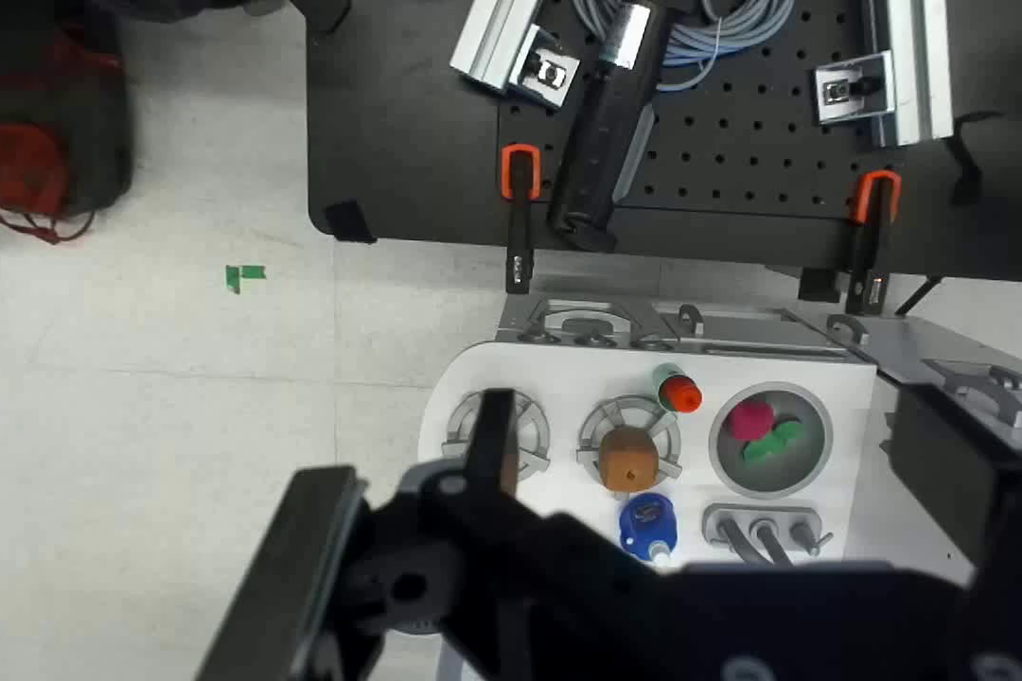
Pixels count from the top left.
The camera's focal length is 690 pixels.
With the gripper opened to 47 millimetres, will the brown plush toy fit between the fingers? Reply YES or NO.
NO
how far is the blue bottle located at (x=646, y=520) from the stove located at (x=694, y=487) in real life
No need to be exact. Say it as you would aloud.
Eighty-three millimetres
